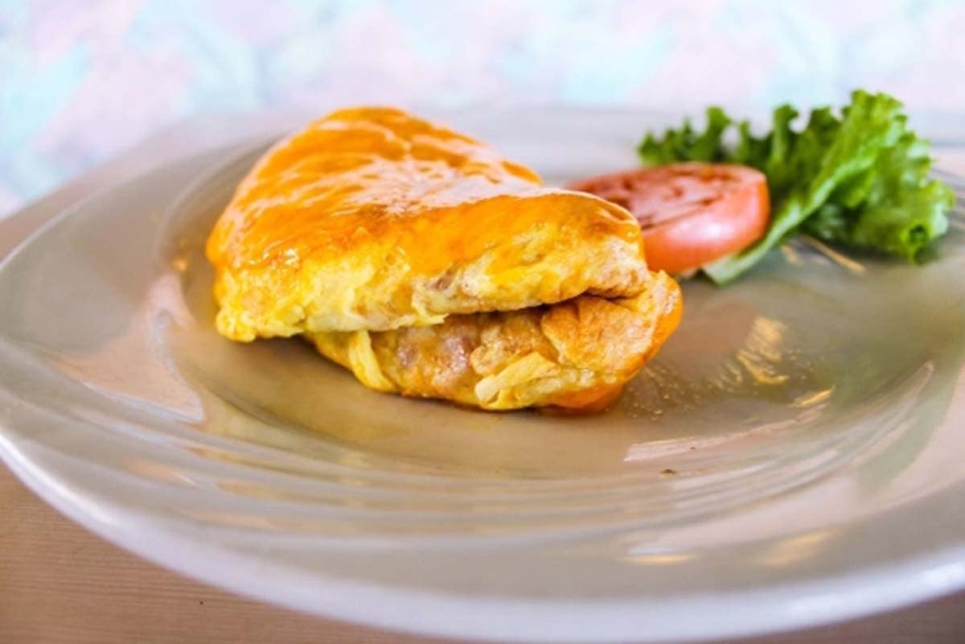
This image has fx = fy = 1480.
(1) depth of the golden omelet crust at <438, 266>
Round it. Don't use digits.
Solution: Thirty-eight centimetres
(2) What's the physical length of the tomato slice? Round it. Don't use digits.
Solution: Seven centimetres
